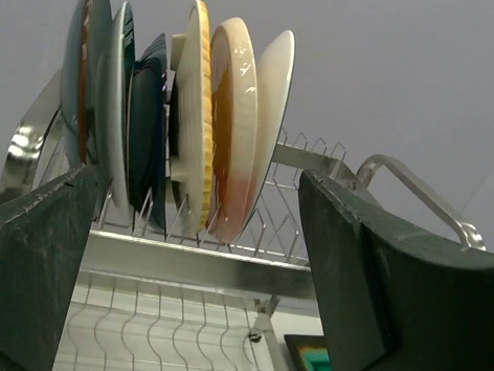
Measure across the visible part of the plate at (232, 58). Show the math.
Real size ≈ 18.6 cm
Edge pixels: (232, 241), (234, 18)
Size in pixels = √((234 − 232)² + (241 − 18)²) = 223 px
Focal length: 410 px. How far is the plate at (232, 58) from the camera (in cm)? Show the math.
Distance from the camera = focal length × real size ÷ size in pixels = 410 × 18.6 ÷ 223 = 34.2 cm
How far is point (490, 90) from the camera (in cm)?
70.9
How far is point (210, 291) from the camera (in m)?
0.68
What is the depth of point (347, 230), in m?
0.09
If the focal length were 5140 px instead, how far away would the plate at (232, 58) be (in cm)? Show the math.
Distance from the camera = focal length × real size ÷ size in pixels = 5140 × 18.6 ÷ 223 = 428.7 cm
